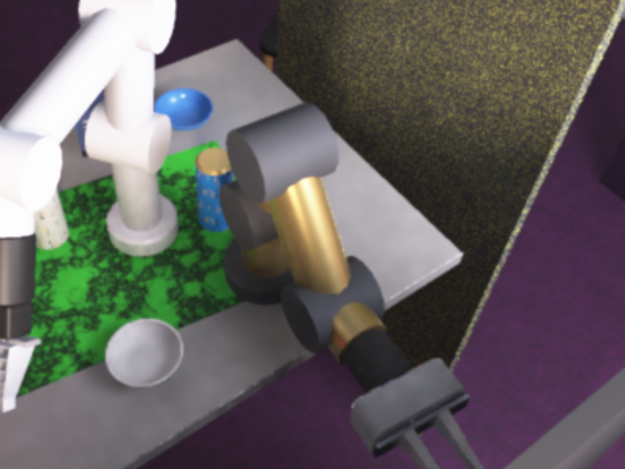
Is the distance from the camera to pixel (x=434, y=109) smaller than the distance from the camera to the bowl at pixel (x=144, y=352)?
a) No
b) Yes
a
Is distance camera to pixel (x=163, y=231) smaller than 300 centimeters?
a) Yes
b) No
a
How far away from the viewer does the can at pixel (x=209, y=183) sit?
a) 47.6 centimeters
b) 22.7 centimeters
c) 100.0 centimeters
c
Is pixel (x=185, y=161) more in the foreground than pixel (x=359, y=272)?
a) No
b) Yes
a
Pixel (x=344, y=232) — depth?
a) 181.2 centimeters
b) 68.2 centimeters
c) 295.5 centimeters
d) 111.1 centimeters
d
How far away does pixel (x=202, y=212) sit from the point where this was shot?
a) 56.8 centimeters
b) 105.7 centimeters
b
